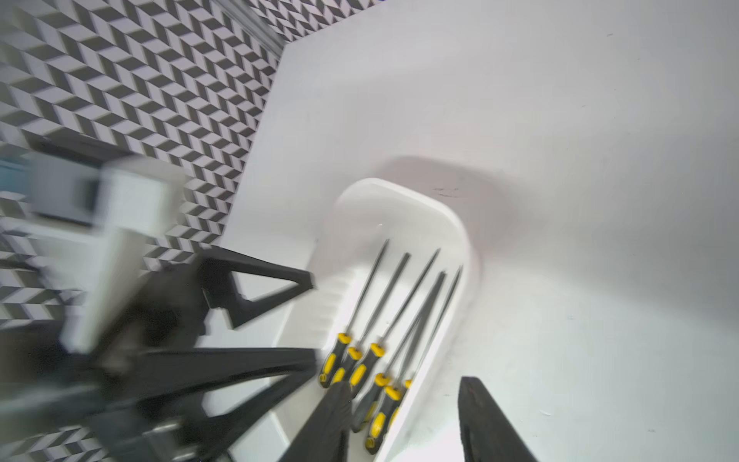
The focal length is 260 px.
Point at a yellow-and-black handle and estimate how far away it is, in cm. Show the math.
Pixel: (342, 339)
Endpoints: (321, 385), (346, 333)
Apparent span = √((346 - 321)² + (385 - 333)²) = 58 px
Physical span ≈ 6.1 cm
Depth = focal length × physical span / apparent span = 260 × 6.1 / 58 = 27.3 cm
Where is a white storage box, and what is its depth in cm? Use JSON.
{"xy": [378, 210], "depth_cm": 29.9}
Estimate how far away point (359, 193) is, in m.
0.277
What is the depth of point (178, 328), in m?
0.142
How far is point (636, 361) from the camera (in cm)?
16.8
